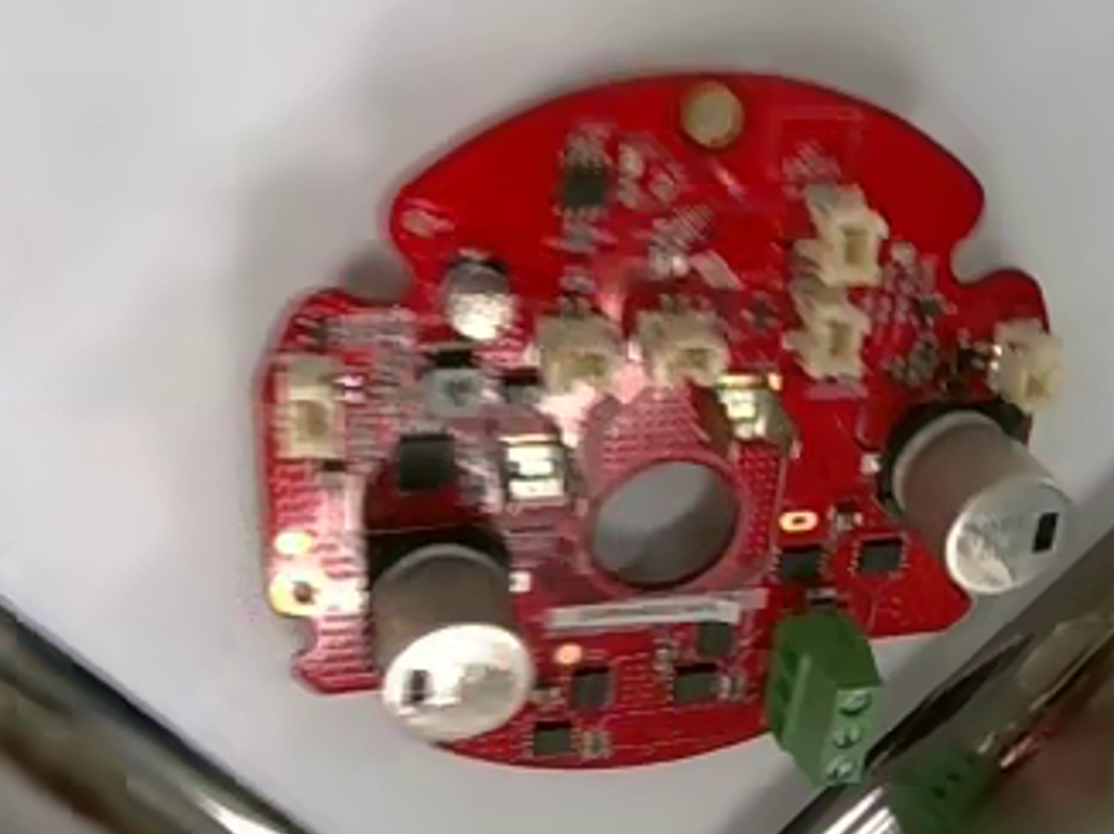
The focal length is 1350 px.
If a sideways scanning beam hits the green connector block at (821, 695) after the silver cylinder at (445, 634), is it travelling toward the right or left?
Right.
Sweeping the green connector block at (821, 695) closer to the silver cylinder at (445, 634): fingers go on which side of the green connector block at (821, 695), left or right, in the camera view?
Right.
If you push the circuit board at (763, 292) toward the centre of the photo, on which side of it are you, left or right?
Right.
